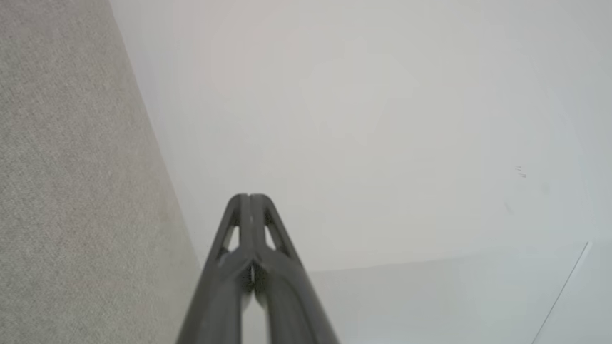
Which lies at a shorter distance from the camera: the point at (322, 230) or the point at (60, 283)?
the point at (60, 283)
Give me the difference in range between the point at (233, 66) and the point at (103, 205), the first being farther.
27.8 centimeters
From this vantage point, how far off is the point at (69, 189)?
21.6 centimeters
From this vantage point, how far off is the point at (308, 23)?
50.9 centimeters
